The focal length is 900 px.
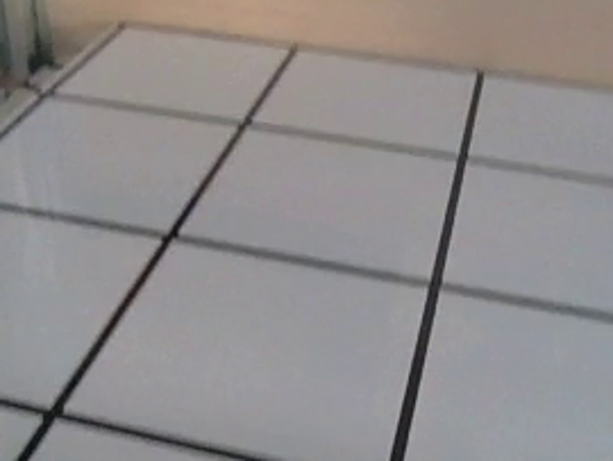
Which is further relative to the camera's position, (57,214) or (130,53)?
(130,53)

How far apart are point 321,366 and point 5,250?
12.9cm

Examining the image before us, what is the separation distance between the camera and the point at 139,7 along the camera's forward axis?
51.3 centimetres

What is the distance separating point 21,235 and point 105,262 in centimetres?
3.9

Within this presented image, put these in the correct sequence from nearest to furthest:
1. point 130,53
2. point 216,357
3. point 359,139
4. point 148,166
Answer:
point 216,357 < point 148,166 < point 359,139 < point 130,53

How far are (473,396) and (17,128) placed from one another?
0.248m

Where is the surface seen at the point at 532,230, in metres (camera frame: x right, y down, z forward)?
(0.088, 0.001, 0.361)

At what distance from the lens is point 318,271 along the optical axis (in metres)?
0.330

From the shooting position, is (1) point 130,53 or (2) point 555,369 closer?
(2) point 555,369

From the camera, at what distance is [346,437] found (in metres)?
0.258

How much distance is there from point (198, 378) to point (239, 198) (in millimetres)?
111

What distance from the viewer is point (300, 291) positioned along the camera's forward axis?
0.318 m

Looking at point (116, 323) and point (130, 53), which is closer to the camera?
point (116, 323)

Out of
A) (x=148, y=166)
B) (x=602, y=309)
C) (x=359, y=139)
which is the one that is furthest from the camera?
(x=359, y=139)

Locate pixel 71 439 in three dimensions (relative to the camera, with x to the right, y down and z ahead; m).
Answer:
(-0.067, 0.060, 0.249)

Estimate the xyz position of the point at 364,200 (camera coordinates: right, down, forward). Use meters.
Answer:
(0.023, -0.011, 0.373)

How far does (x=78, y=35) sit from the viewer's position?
1.729 feet

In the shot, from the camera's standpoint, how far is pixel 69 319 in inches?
11.71

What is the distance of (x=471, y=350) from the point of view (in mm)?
296

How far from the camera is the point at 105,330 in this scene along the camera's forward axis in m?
0.293

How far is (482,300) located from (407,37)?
21.0 centimetres

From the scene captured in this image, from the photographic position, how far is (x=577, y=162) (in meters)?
0.410
